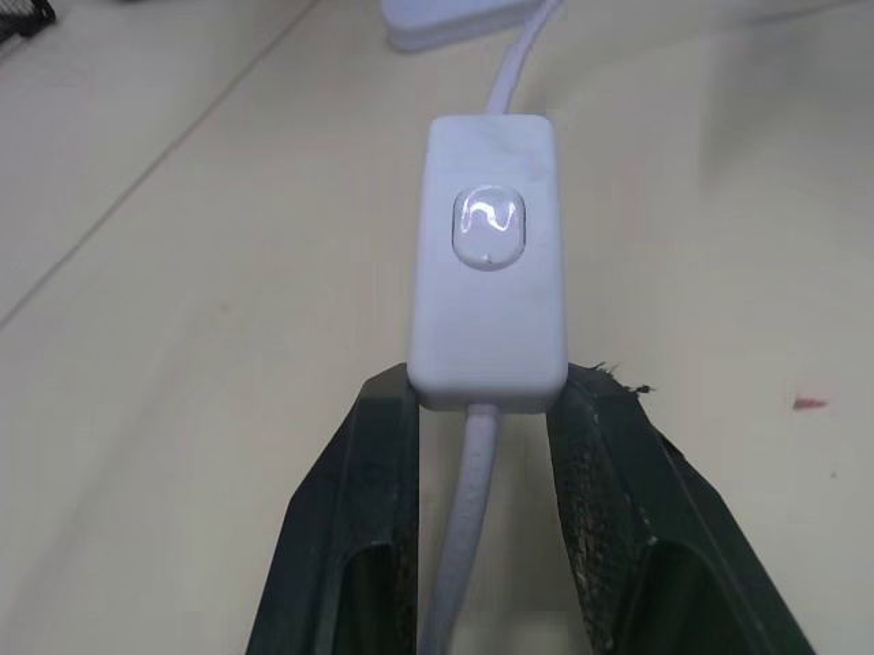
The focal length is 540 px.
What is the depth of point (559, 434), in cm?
8.6
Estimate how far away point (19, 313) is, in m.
0.176
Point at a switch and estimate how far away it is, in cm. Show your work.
Position in the image: (486, 266)
Edges: (452, 227), (525, 227)
Apparent span = 525 - 452 = 73 px
True span ≈ 1.2 cm
Distance from the camera = focal length × true span / apparent span = 540 × 1.2 / 73 = 8.9 cm
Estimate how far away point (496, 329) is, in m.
0.082
